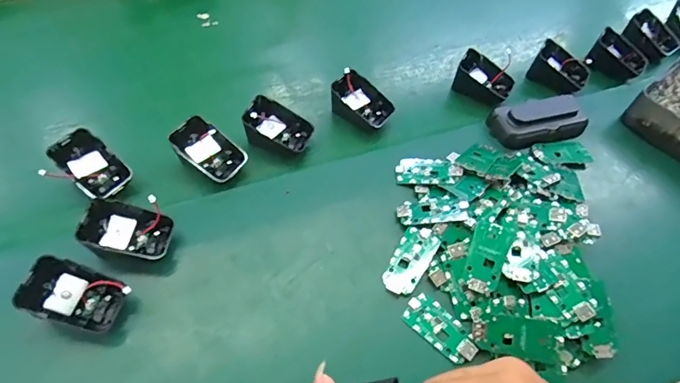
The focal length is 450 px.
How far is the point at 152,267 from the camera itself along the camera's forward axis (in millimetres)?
394

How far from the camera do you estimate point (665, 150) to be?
513 millimetres

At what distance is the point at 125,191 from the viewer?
43.5 cm

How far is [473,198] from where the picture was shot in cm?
42.6

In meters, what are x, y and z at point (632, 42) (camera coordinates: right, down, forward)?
(0.379, -0.194, 0.589)

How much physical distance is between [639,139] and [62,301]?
0.60m

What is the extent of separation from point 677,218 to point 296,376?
423 mm

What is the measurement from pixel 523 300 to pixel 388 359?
123mm

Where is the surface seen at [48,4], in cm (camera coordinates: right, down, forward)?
(-39.6, -25.4, 61.6)

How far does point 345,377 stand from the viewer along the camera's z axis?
35.3cm

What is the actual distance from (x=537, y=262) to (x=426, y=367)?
0.429ft

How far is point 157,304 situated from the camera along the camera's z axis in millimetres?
374

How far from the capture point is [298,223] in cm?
42.6

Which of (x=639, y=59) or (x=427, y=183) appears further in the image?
(x=639, y=59)

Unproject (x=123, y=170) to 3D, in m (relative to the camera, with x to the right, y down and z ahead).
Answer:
(-0.204, -0.020, 0.429)

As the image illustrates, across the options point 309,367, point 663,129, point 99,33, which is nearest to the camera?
point 309,367

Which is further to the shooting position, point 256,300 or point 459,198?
point 459,198

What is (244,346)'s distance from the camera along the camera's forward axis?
0.35m

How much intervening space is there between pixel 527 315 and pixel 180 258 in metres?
0.30

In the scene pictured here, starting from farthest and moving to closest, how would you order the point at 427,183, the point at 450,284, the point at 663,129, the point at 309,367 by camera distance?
1. the point at 663,129
2. the point at 427,183
3. the point at 450,284
4. the point at 309,367

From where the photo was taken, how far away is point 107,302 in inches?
14.10

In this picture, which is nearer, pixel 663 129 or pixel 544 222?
pixel 544 222

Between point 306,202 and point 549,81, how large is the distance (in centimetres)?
34.3
